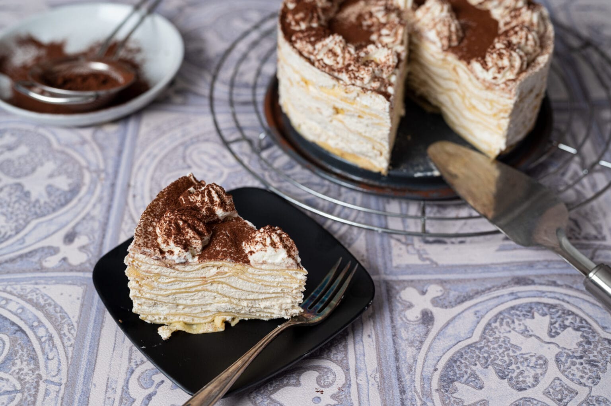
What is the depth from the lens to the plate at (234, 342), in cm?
54.8
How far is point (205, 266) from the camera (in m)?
0.489
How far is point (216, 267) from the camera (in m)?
0.489
